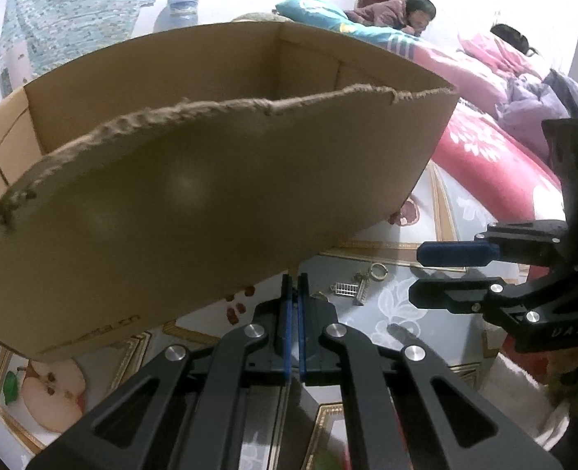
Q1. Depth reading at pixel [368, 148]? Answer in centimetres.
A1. about 10.1cm

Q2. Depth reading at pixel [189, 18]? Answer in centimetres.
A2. about 124.2cm

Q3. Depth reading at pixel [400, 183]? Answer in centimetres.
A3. about 15.3cm

